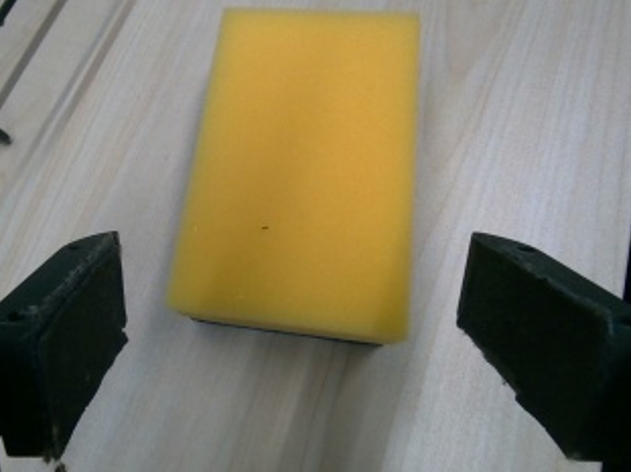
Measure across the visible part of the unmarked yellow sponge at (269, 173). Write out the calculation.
Real size ~ 6.8 cm
Edges: (192, 170), (413, 179)
Size in pixels = sqrt((413 - 192)**2 + (179 - 170)**2) = 221 px
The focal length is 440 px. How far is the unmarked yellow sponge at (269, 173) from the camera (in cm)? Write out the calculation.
Depth = focal length * real size / size in pixels = 440 * 6.8 / 221 = 13.5 cm
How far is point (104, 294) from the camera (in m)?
0.09
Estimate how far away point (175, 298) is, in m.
0.13
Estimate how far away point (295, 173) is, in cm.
13.5
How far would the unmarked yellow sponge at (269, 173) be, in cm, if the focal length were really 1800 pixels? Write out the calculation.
Depth = focal length * real size / size in pixels = 1800 * 6.8 / 221 = 55.4 cm
